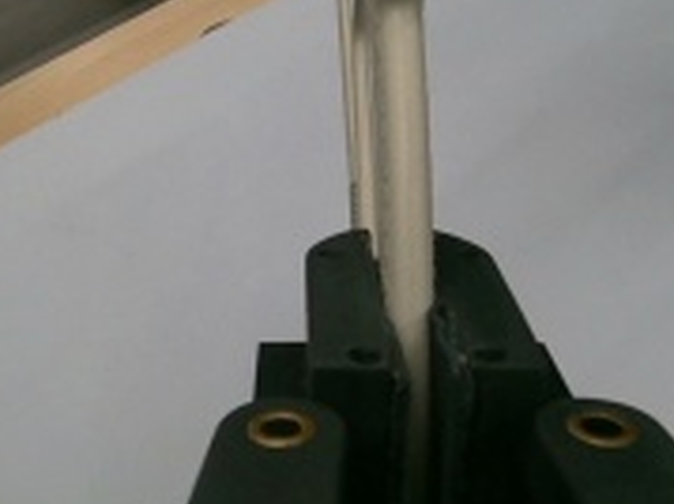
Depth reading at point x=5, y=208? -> Approximately 17.2 in.
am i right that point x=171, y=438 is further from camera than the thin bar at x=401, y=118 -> Yes.
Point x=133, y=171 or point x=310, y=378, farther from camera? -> Point x=133, y=171.
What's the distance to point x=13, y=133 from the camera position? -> Approximately 20.4 in.
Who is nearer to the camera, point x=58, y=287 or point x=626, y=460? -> Point x=626, y=460.
